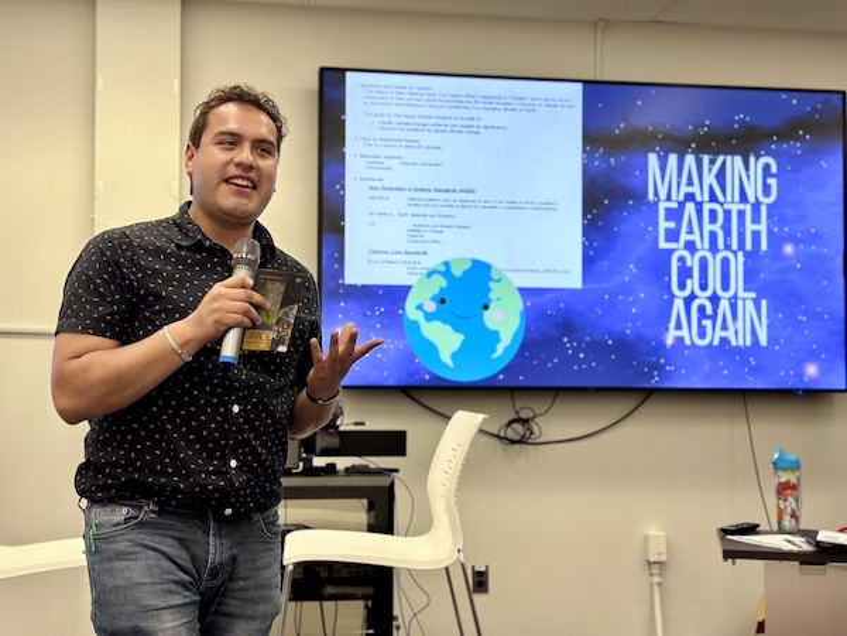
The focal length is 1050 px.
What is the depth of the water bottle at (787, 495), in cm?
305.3
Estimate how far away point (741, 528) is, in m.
3.006
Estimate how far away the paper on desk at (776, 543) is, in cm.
281.7
